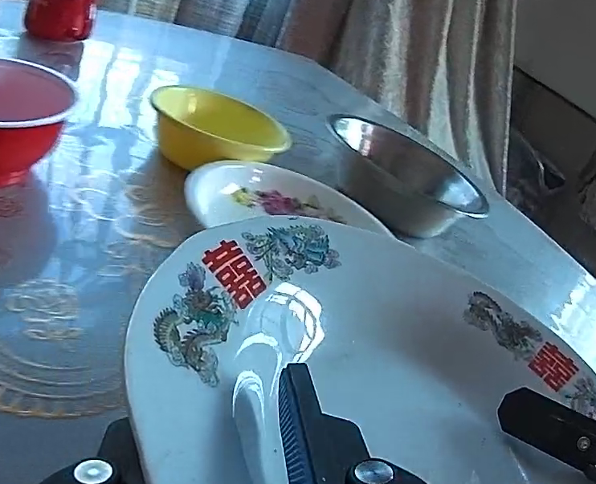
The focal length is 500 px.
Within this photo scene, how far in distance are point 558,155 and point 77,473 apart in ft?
8.492

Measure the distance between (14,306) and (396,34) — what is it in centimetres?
113.0

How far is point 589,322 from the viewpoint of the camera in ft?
1.618

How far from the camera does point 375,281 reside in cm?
19.4

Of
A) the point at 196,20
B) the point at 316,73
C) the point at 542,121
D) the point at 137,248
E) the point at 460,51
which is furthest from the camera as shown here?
the point at 542,121

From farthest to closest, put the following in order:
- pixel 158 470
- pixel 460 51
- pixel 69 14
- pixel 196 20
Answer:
pixel 460 51 → pixel 196 20 → pixel 69 14 → pixel 158 470

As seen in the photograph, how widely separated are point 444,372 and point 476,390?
16 mm

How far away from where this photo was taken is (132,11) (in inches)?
37.99

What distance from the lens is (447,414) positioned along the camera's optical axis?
0.585 ft

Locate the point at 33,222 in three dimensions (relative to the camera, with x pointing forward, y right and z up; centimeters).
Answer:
(24.3, -14.4, 1.1)

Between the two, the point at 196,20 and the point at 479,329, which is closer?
the point at 479,329

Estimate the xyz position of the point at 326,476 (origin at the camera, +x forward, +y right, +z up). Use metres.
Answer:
(0.079, 0.006, -0.040)

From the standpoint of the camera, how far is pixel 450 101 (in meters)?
1.440

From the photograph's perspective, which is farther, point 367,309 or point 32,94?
point 32,94

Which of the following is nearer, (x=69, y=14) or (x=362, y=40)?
(x=69, y=14)

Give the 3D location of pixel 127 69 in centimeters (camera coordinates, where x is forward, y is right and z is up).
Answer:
(51.7, -19.1, 20.0)

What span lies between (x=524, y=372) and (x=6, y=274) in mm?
238

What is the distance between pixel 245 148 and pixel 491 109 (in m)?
1.463

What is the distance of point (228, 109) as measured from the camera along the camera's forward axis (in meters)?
0.426

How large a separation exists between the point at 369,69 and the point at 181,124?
92.6 centimetres

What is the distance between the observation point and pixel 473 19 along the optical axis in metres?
1.284

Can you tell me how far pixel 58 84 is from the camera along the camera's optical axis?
0.938ft

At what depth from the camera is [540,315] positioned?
437 mm
